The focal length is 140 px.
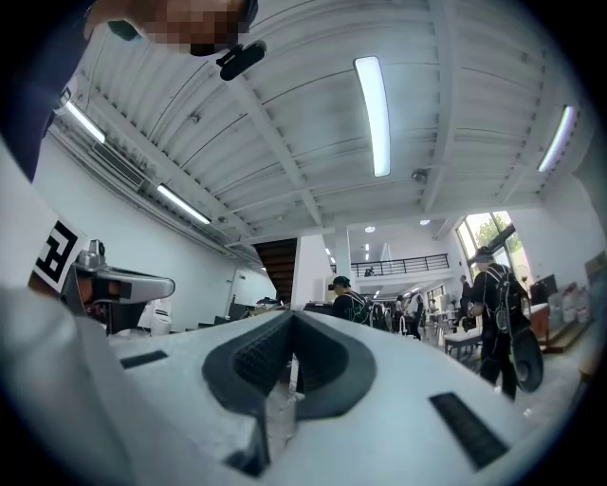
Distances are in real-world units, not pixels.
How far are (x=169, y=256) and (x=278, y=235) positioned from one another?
8.885ft

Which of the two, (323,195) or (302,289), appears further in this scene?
(302,289)

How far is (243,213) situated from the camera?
2.87 meters

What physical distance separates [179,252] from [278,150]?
3405 mm

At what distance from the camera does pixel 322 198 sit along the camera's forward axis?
91.19 inches

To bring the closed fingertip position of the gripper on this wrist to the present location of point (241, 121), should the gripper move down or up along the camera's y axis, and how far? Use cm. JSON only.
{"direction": "up", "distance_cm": 143.4}

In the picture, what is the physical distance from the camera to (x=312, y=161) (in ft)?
5.64

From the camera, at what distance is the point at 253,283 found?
5.40 metres

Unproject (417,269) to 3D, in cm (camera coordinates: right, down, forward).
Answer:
(547.4, 108.5, 528.9)

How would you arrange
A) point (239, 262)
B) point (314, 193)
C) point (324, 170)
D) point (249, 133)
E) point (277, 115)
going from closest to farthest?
point (277, 115) < point (249, 133) < point (324, 170) < point (314, 193) < point (239, 262)

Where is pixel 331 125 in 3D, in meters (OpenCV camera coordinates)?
(0.384, -1.278, 1.265)

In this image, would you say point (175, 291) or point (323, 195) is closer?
point (323, 195)

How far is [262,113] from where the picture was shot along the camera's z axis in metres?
1.12

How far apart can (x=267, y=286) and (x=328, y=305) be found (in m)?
4.38

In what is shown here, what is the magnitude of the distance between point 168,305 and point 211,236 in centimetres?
209.2

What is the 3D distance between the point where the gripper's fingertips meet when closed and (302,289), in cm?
277.6

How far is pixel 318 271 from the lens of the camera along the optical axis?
381.4 cm

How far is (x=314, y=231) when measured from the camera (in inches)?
109.77

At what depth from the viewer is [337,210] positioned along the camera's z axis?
8.287 feet

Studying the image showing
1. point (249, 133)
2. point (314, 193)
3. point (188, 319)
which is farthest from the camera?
point (188, 319)

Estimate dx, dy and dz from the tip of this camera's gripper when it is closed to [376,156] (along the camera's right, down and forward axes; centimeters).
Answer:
(81.6, -94.7, 110.0)

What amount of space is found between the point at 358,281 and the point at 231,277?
17.548 feet

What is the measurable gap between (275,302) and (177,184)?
344.4cm

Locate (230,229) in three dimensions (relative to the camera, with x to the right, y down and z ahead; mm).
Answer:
(-1625, -394, 3435)

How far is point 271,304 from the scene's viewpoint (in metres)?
3.42

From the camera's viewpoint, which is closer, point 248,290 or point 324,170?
point 324,170

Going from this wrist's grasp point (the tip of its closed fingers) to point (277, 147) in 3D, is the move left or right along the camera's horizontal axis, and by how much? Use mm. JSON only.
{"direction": "left", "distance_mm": 194}
